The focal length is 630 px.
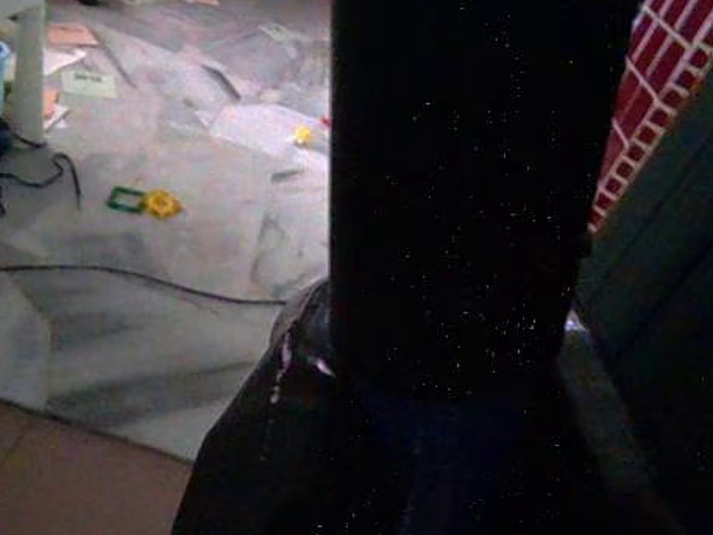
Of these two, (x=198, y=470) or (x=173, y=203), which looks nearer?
(x=198, y=470)

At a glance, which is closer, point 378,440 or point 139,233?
point 378,440

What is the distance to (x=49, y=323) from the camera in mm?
1008

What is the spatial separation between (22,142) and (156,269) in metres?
0.441

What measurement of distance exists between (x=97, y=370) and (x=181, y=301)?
0.682 ft

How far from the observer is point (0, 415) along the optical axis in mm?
869

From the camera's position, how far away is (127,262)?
116.3cm

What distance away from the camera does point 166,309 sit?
1.109m

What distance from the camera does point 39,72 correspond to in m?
1.253

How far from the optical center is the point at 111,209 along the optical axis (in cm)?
125.9

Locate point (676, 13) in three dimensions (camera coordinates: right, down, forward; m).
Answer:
(0.325, -0.258, 0.638)

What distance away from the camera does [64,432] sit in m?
0.879

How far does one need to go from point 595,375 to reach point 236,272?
120.3 centimetres

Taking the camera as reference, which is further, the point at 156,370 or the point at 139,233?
the point at 139,233

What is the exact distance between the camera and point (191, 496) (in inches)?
2.43

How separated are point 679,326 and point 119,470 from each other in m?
0.731

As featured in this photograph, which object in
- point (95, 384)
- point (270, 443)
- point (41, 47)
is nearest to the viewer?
point (270, 443)

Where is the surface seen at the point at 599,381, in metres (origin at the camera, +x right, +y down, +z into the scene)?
(0.025, 0.012, 0.065)

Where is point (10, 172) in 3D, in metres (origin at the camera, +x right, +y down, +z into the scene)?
(-0.682, -0.187, 1.241)

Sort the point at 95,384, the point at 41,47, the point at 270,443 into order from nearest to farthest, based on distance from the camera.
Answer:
the point at 270,443
the point at 95,384
the point at 41,47

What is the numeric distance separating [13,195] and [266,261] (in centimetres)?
49.1

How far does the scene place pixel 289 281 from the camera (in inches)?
49.88
